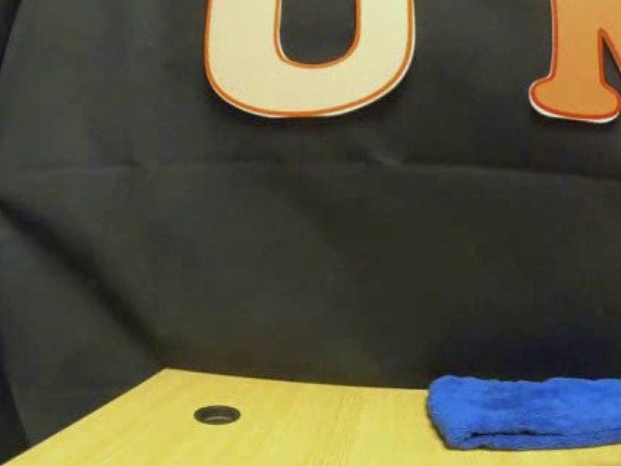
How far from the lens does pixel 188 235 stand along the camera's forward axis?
62.6cm

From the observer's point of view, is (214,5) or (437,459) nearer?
(437,459)

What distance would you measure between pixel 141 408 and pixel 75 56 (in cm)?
58.8

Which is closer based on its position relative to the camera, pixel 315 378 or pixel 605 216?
pixel 605 216

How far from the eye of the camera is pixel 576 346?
0.525m

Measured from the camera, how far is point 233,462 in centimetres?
40.2

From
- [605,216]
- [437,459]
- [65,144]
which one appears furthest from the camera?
[65,144]

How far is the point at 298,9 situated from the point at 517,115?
12.78 inches

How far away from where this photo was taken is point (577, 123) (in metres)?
0.489

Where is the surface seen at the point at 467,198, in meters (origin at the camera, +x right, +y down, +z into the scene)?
(0.189, -0.050, 0.543)

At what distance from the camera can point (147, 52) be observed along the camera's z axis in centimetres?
61.9

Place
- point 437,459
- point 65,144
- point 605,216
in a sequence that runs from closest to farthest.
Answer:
point 437,459 → point 605,216 → point 65,144

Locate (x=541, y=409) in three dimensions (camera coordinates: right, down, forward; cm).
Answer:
(25.9, 21.7, 44.4)

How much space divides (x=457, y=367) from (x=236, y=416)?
11.66 inches

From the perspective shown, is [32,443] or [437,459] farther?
[32,443]

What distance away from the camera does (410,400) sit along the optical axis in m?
0.570

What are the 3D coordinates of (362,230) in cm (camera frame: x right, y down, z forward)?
(6.4, -0.4, 58.0)

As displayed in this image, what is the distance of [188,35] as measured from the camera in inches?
23.99

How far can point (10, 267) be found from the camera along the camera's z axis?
2.002ft

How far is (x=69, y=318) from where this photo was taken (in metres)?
0.635

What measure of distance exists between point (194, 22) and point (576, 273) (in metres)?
0.645

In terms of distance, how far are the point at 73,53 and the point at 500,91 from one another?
60.8cm

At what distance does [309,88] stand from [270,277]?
11.18 inches
